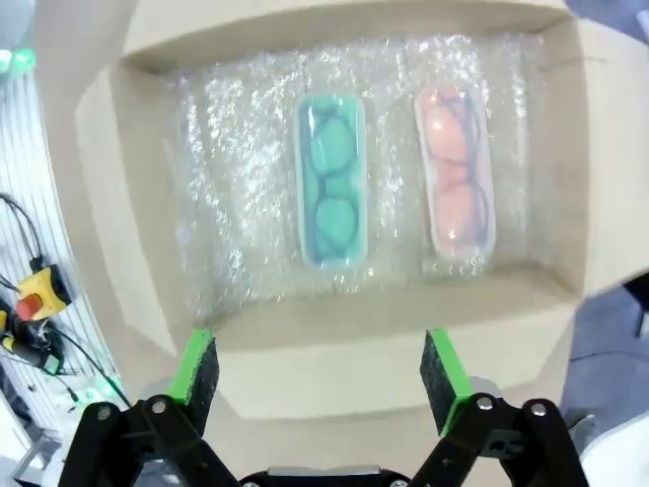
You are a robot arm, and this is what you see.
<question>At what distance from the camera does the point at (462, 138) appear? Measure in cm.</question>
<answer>Estimated at 29.7 cm.</answer>
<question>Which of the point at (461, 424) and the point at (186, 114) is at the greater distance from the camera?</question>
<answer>I think the point at (186, 114).</answer>
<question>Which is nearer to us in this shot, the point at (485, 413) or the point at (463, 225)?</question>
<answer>The point at (485, 413) is nearer the lens.</answer>
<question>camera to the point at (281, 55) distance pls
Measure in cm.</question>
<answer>Somewhere near 29.7 cm.</answer>
